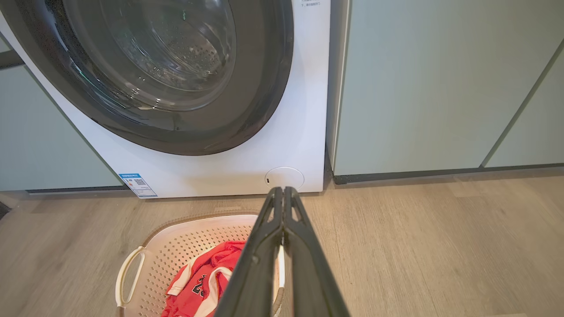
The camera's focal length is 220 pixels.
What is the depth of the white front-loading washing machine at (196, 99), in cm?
48.4
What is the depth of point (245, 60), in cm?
37.5
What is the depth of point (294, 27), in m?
0.365
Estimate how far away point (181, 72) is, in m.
0.442
